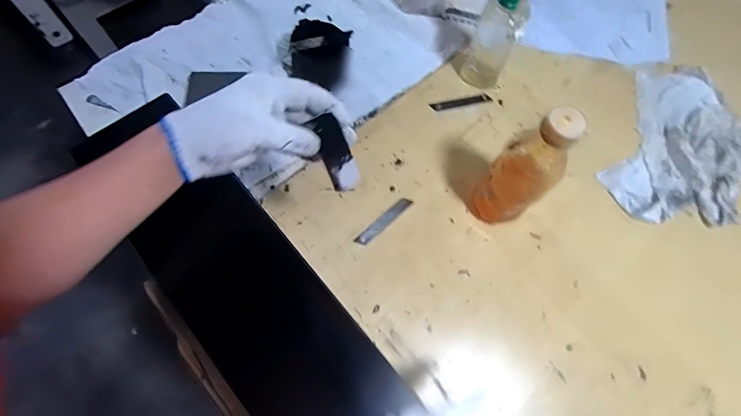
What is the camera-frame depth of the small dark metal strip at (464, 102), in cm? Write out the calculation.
Edge pixels: (431, 108), (490, 97)
True span parallel to the image plane ≈ 9.5 cm
Span in the image = √((490 − 431)² + (108 − 97)²) = 60 px
Focal length ≈ 410 px
Depth = focal length × true span / span in the image = 410 × 9.5 / 60 = 64.9 cm
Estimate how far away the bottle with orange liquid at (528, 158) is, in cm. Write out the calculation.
Edge pixels: (474, 214), (585, 118)
True span parallel to the image plane ≈ 17.4 cm
Span in the image = √((585 − 474)² + (214 − 118)²) = 147 px
Depth = focal length × true span / span in the image = 410 × 17.4 / 147 = 48.5 cm
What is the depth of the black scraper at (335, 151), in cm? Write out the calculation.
Edge pixels: (316, 116), (353, 189)
True span parallel to the image plane ≈ 6.9 cm
Span in the image = √((353 − 316)² + (189 − 116)²) = 82 px
Depth = focal length × true span / span in the image = 410 × 6.9 / 82 = 34.5 cm
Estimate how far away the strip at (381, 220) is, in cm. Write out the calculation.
Edge pixels: (358, 243), (409, 199)
True span parallel to the image plane ≈ 9.3 cm
Span in the image = √((409 − 358)² + (243 − 199)²) = 67 px
Depth = focal length × true span / span in the image = 410 × 9.3 / 67 = 56.9 cm
